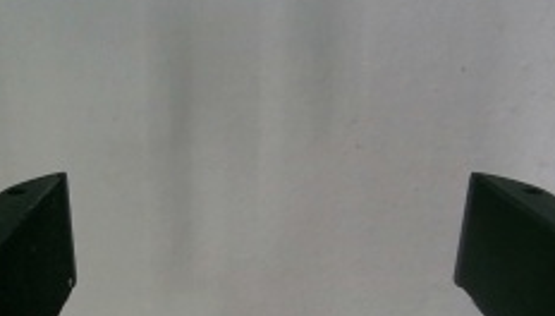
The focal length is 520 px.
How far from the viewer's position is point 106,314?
17.1 centimetres

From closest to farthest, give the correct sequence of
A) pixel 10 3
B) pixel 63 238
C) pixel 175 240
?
pixel 63 238 < pixel 10 3 < pixel 175 240

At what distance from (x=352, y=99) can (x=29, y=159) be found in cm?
10.3

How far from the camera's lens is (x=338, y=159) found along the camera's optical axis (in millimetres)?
167

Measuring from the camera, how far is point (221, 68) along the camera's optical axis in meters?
0.157

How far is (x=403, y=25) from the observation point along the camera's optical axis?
0.524 ft

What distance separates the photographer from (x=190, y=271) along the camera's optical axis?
170 millimetres

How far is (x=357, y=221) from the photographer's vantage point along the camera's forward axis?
0.172m

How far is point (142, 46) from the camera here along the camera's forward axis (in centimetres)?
15.3

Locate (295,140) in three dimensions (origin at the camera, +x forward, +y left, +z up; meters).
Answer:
(0.164, -0.005, 0.006)

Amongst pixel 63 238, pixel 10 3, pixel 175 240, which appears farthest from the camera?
pixel 175 240

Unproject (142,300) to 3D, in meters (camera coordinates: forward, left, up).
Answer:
(0.171, 0.046, -0.048)

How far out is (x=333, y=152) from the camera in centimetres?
16.6

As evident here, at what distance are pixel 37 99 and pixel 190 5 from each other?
0.055m

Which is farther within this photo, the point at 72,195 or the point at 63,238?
the point at 72,195

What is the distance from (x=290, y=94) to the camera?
161 millimetres

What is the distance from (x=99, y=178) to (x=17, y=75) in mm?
40

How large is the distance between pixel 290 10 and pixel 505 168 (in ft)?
0.277

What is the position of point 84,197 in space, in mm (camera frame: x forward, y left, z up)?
(161, 62, -13)

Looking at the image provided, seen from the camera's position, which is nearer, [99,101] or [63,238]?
[63,238]

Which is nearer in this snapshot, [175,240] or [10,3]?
[10,3]

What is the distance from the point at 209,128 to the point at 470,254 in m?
0.086

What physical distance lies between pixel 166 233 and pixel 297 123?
0.055 m
